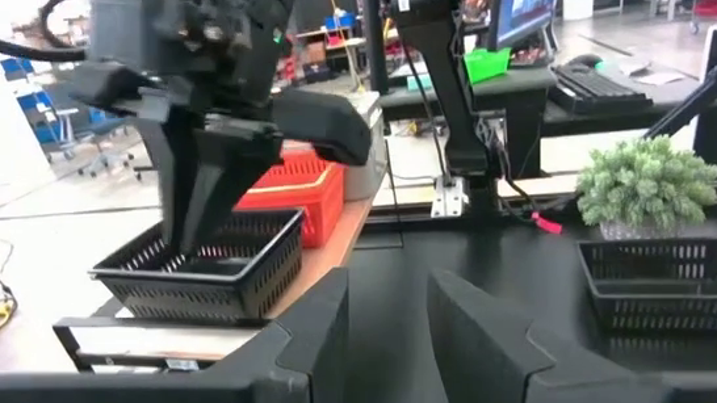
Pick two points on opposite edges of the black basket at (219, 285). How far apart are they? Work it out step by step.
Actual size ≈ 17.1 cm
Opposite edges: (91, 270), (299, 265)
Size in the image = sqrt((299 - 91)^2 + (270 - 265)^2) = 208 px
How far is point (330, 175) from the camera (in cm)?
42.9
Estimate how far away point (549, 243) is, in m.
0.61
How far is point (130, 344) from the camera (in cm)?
34.3
